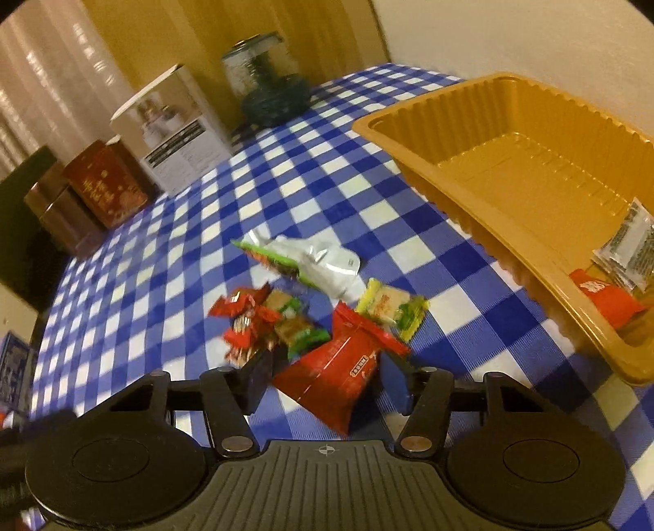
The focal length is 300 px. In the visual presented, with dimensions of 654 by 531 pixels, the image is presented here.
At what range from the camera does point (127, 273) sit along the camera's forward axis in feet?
1.183

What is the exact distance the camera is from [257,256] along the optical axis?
24.1 cm

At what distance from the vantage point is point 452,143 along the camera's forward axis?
0.257 metres

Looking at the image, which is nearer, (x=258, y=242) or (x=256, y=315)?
(x=256, y=315)

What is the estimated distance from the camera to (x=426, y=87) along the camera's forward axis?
15.58 inches

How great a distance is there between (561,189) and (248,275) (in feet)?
0.953

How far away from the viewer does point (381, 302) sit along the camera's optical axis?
0.621ft

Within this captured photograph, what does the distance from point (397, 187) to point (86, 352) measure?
0.411 m

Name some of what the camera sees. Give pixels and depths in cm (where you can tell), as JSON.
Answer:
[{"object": "clear packet", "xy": [630, 249]}, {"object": "tray", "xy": [511, 163], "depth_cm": 23.6}, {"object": "red snack packet", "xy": [339, 367], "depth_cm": 13.9}]

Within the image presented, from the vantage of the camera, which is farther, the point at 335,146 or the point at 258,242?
the point at 335,146

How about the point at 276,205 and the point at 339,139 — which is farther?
the point at 339,139

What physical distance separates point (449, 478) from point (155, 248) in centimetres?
42.2

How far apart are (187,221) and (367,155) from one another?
0.250 meters

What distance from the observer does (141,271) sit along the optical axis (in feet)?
1.144

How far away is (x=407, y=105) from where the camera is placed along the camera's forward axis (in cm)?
23.2

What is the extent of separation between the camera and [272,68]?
392 millimetres

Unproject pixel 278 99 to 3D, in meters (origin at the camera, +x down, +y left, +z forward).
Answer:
(-0.295, 0.078, 0.426)

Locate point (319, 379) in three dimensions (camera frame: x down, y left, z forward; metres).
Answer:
(0.044, 0.003, 0.135)
